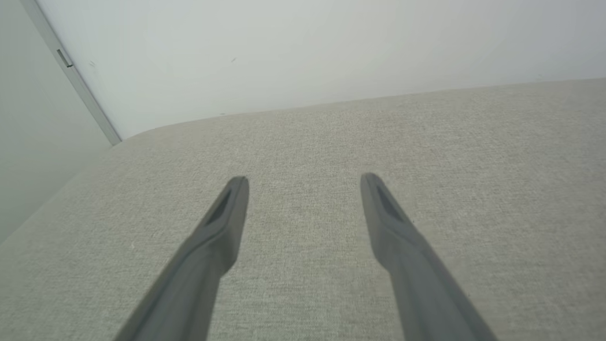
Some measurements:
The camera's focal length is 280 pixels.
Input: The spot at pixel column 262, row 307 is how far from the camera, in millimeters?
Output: 172 millimeters.
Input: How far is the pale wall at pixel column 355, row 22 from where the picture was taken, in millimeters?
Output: 488 millimeters.
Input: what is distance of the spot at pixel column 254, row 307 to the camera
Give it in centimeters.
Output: 17.3 centimeters.
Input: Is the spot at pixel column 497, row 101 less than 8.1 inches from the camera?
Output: No.
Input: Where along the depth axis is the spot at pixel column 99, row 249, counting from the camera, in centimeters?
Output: 24.2 centimeters.
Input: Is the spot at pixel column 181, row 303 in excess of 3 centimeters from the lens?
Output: Yes.
